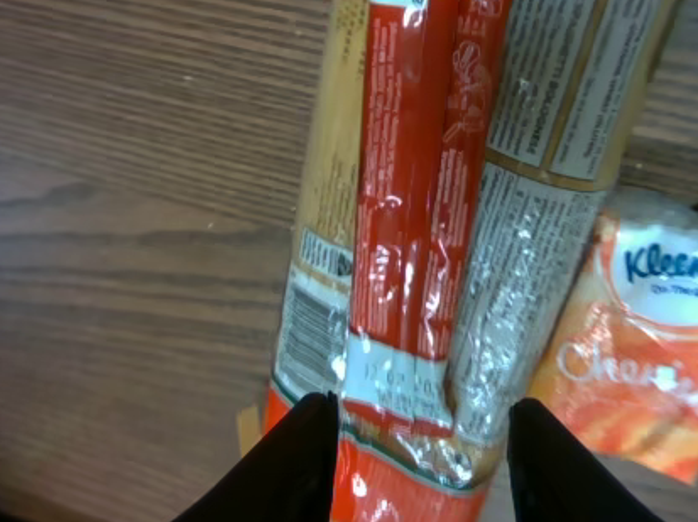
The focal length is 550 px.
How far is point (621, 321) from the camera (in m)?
0.140
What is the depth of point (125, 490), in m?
0.263
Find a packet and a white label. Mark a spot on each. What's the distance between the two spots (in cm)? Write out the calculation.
Packet: pixel (685, 281), depth ≈ 13.4 cm
White label: pixel (636, 2), depth ≈ 11.2 cm
Gap across the image ≈ 6.3 cm
Depth gap = 13.4 − 11.2 = 2.2 cm
Straight-line distance = √(gap across the image² + depth gap²) = √(6.3² + 2.2²) = 6.7 cm
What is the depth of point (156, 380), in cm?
23.1
